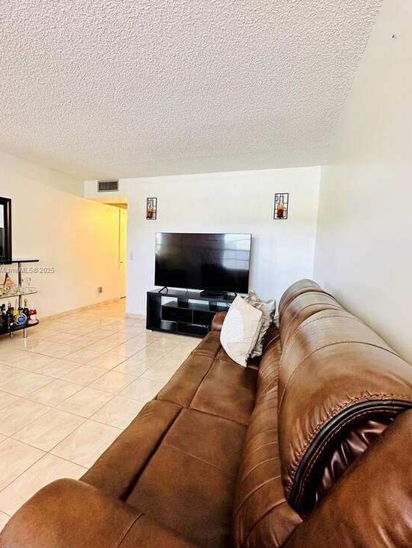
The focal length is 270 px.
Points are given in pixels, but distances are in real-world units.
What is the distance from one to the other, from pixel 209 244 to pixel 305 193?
5.04 feet

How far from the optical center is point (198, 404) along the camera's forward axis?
1377mm

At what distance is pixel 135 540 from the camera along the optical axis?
1.95 ft

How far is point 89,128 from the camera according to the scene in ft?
8.84

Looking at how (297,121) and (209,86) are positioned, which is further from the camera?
(297,121)

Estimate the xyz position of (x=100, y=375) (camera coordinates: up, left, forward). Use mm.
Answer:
(-987, 1033, 2576)

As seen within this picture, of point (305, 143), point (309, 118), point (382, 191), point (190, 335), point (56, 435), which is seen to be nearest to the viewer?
point (382, 191)

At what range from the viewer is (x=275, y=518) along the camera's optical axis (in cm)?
64

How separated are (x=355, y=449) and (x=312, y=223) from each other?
3.63m

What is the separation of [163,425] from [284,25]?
2.11 m

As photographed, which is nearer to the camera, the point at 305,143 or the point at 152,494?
the point at 152,494

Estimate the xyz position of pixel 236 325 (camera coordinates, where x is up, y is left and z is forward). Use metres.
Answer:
(-0.37, -0.22, 1.94)

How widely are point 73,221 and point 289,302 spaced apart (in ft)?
14.1

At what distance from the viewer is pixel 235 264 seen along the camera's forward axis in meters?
3.79

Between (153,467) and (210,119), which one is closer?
(153,467)

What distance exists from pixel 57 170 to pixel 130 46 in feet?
10.9

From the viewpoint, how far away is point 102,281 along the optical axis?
5.61 meters

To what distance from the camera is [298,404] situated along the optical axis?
2.09 ft

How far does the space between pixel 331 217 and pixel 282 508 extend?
2.44 metres

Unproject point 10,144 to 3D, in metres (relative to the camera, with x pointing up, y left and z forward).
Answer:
(1.59, 2.41, 3.16)

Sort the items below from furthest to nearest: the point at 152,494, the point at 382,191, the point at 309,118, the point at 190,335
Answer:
the point at 190,335
the point at 309,118
the point at 382,191
the point at 152,494

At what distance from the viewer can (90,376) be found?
2551 millimetres

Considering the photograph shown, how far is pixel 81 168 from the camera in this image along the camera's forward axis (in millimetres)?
4080
